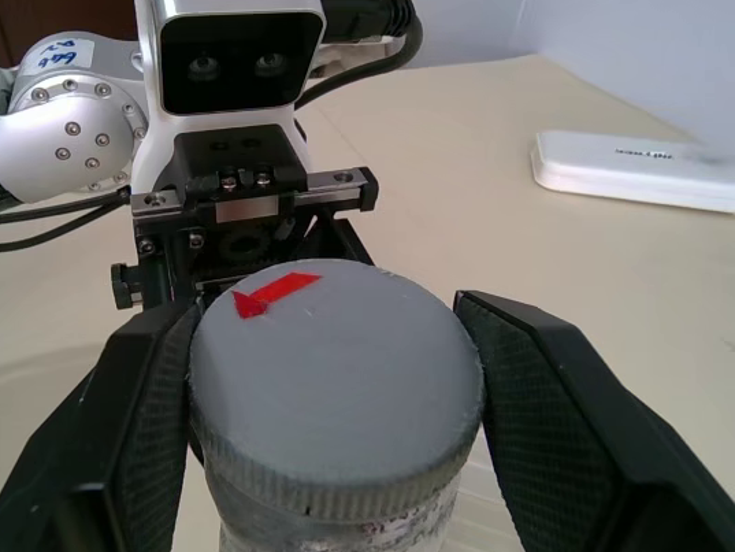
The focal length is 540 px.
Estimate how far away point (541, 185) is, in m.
0.536
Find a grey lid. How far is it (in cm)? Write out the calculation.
Position in the image: (331, 381)
Edges: (192, 390), (482, 390)
Size in pixels = 482 - 192 = 290 px
Actual size ≈ 4.6 cm
Distance from the camera = focal length · actual size / size in pixels = 540 · 4.6 / 290 = 8.6 cm
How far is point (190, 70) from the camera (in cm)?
13.9
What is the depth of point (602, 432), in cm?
6.0
